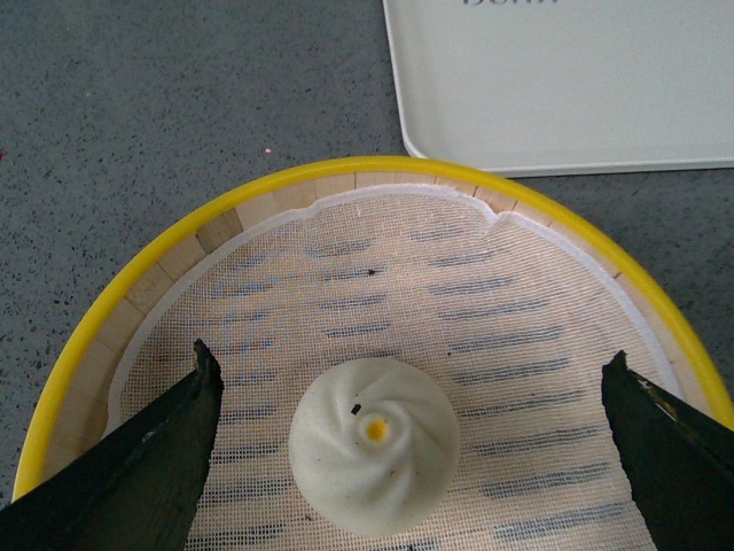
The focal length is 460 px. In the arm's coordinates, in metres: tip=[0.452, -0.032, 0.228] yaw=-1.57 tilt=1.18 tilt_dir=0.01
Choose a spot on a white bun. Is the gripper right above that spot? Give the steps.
White bun: pixel (372, 447)
Going straight down, the gripper lands at: (396, 443)
Error right in the picture: about -0.007 m
Error up in the picture: about -0.001 m
Picture right, in the arm's axes = (cos(yaw), sin(yaw)) = (cos(-1.57), sin(-1.57)) = (0.001, -1.000)
Picture up, in the arm's axes = (-sin(yaw), cos(yaw)) = (1.000, 0.001)
Move = error right * picture right + error up * picture up = -0.007 * (0.001, -1.000) + (-0.001) * (1.000, 0.001) = (-0.001, 0.007) m
Goal = tip + move = (0.452, -0.032) + (-0.001, 0.007) = (0.451, -0.025) m
Distance to move = sqrt((-0.001)^2 + 0.007^2) = 0.007 m
Lined up (within 0.02 m)? 0.007 < 0.02, so yes
